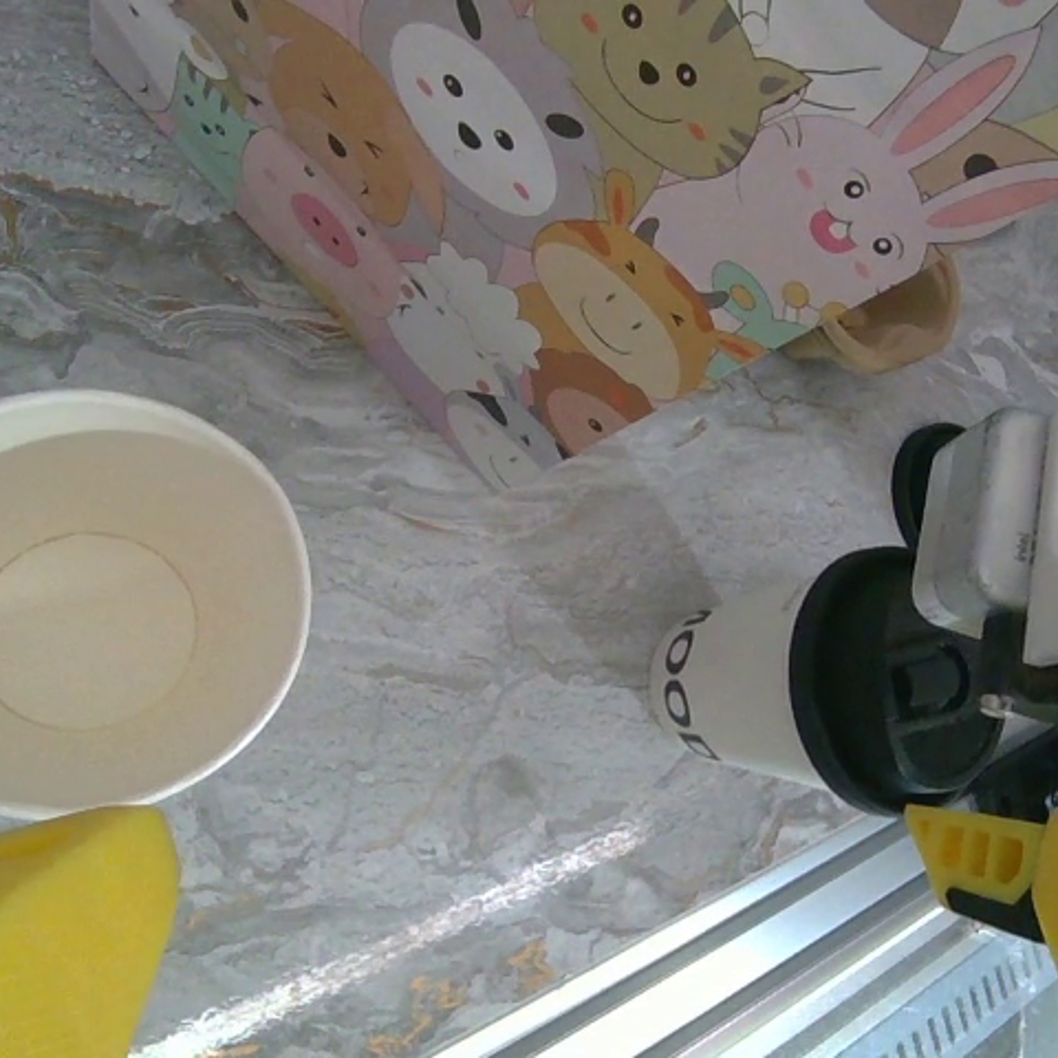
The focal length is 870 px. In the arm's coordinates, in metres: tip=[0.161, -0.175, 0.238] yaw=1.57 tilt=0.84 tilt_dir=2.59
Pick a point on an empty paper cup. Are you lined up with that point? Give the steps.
Empty paper cup: at (87, 596)
Where the gripper would land if it went straight down: (258, 774)
Offset right in the image: about -0.057 m
Offset up in the image: about 0.054 m
Image right, in the arm's axes = (cos(yaw), sin(yaw)) = (cos(1.57), sin(1.57)) = (0.001, 1.000)
Image up, in the arm's axes = (-sin(yaw), cos(yaw)) = (-1.000, 0.001)
Move = offset right * image right + offset up * image up = -0.057 * (0.001, 1.000) + 0.054 * (-1.000, 0.001) = (-0.054, -0.057) m
Target = tip + move = (0.161, -0.175) + (-0.054, -0.057) = (0.107, -0.232) m
Length of the move = sqrt((-0.054)^2 + (-0.057)^2) = 0.079 m
Lined up (within 0.02 m)? 0.079 >= 0.02, so no
